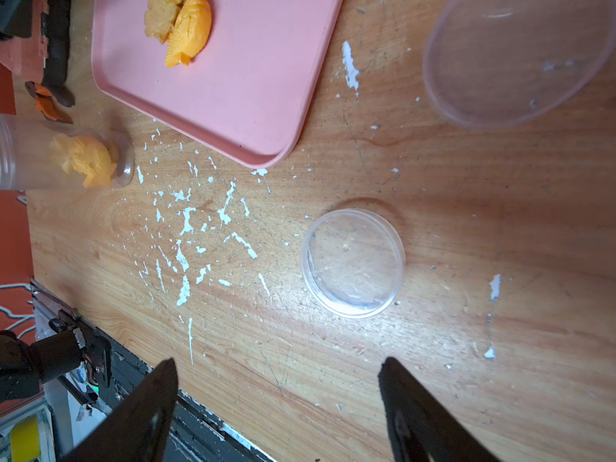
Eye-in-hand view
1. Can you tell how far point 568,119 is from the camera, in cm?
approximately 12.3 centimetres
2. Depth of point 195,359 from the viewer, in cm?
approximately 27.0 centimetres
3. Estimate how far point 122,39 lies from point 195,359 in the physical scene. (in cm)
approximately 34.0 centimetres
4. How far away does point 55,308 sit from the point where this was shot, in cm?
approximately 47.1 centimetres
5. Which object has the greater depth, point 204,154 or point 554,220?
point 204,154
6. Is point 122,39 farther from the camera than point 552,138, or is it the other way around?
point 122,39
7. How far off is point 204,154 from point 568,119, in cm?
approximately 23.4 centimetres
